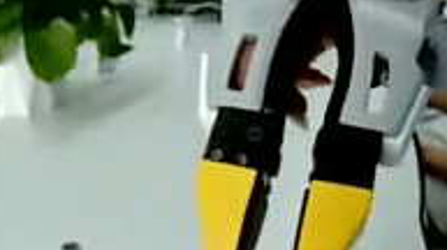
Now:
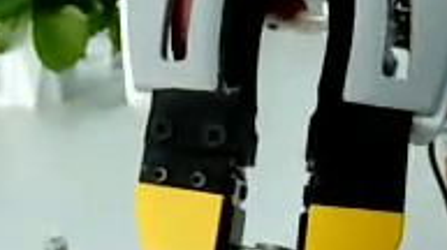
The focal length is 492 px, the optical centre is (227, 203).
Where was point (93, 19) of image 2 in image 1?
[81, 30]
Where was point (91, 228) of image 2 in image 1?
[96, 228]
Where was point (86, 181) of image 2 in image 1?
[85, 187]
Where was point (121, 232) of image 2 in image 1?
[122, 234]
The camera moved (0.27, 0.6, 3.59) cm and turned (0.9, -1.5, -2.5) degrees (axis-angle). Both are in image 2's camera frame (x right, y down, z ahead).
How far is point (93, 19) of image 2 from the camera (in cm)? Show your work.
In image 1: (81, 30)
Lens distortion: too large to triangulate
Estimated depth ≈ 61.5 cm
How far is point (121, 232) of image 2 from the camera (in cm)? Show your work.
In image 1: (122, 234)
Lens distortion: small
Without the rotation = (122, 234) rotated by (-0.9, 1.5, 2.5) degrees = (134, 237)
Disparity in x = 134 - 121 = 13 px
Pixels from centre = 134 - 227 = -93 px
Depth = (focal length * move right - pixels from centre * move ahead) / disparity = (492 * 0.27 - (-93) * 3.59) / 13 = (132.84 - (-333.87)) / 13 = 466.71 / 13 = 35.9 cm
